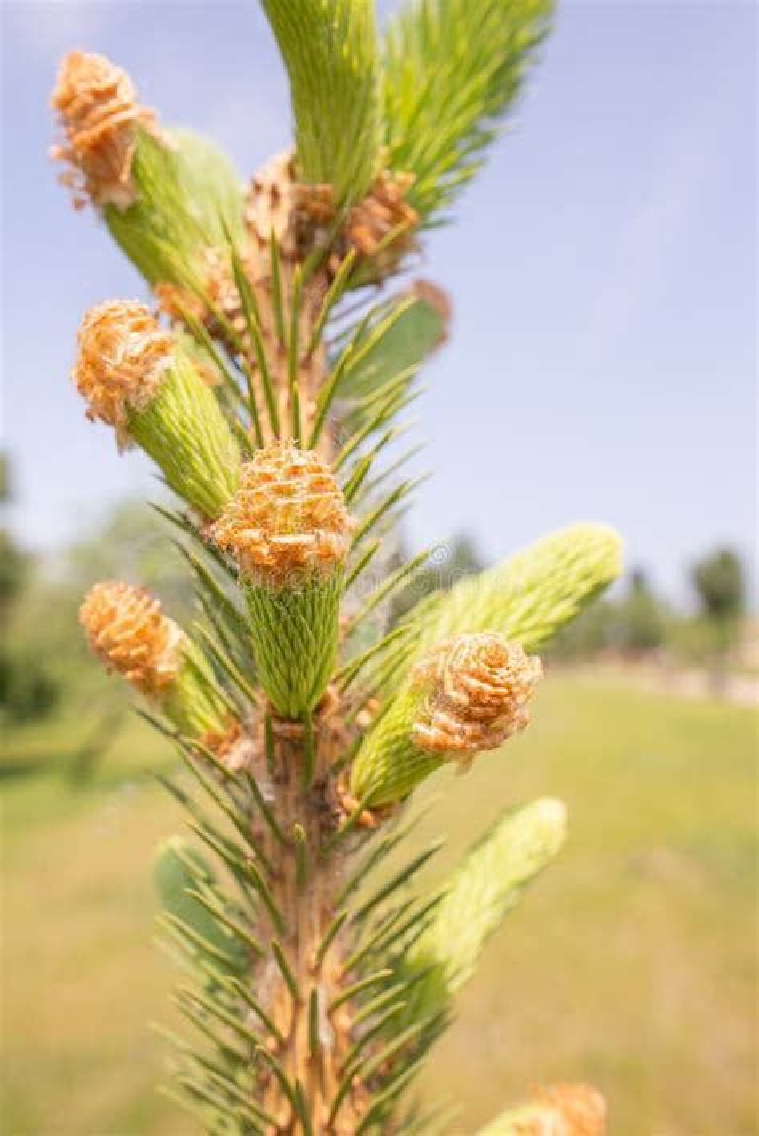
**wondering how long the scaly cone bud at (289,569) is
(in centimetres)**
I'd put the scaly cone bud at (289,569) at 2.5 cm.

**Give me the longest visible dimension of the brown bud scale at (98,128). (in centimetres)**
I'd say 1.8 cm.

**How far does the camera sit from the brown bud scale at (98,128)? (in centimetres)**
13.6 cm.

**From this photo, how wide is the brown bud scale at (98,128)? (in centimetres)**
Probably around 1.0 cm.

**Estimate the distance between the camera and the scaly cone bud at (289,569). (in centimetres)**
The scaly cone bud at (289,569) sits about 11.0 cm away.

